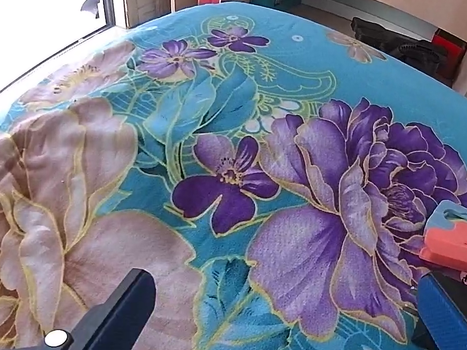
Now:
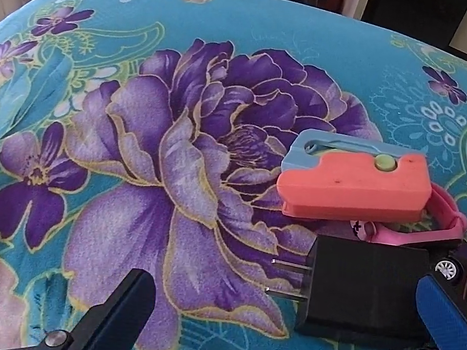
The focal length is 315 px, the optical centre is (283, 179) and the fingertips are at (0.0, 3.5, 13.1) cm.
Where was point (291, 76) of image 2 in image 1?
[434, 151]
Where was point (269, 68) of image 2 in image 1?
[418, 141]
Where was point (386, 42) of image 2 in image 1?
out of view
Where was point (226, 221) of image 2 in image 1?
[381, 253]
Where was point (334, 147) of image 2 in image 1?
[463, 218]
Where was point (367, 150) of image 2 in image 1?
out of view
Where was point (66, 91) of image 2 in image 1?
[254, 111]
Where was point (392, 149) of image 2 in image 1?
out of view
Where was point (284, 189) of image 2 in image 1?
[429, 241]
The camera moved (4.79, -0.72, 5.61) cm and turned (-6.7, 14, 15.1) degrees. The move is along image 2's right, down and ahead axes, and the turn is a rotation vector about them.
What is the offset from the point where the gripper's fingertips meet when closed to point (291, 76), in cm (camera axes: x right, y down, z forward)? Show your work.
In image 1: (434, 151)
Lens distortion: too large to triangulate
Depth by eye ≈ 21.5 cm
Right of the camera ≈ 0.6 cm
Down from the camera ≈ -7.3 cm
From the fingertips = (right, down, depth) - fingertips = (0.6, -7.3, 21.5) - (0.0, 3.5, 13.1) = (0.6, -10.8, 8.4) cm
Between the fingers? no
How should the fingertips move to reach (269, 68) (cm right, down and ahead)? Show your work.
In image 1: (418, 141)
Lens distortion: too large to triangulate
Depth by eye ≈ 21.5 cm
Right of the camera ≈ -1.0 cm
Down from the camera ≈ -7.9 cm
From the fingertips = (right, down, depth) - fingertips = (-1.0, -7.9, 21.5) - (0.0, 3.5, 13.1) = (-1.0, -11.4, 8.4) cm
Between the fingers? no
